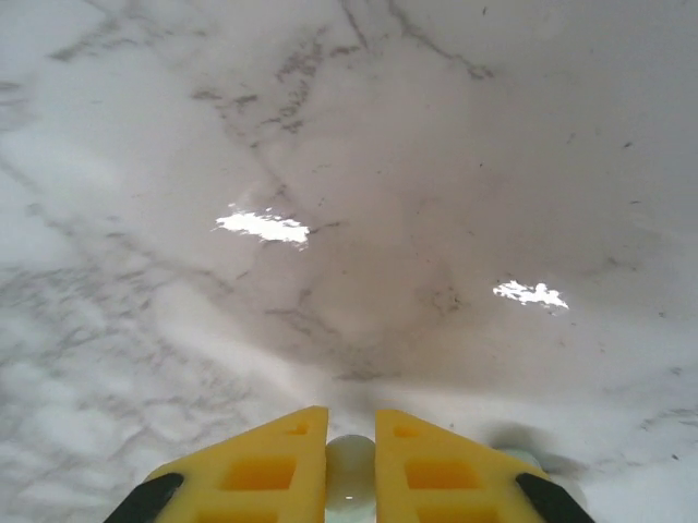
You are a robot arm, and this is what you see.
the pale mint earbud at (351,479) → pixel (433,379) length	3.1 cm
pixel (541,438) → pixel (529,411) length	1.0 cm
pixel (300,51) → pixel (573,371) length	8.5 cm
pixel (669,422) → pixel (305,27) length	11.1 cm
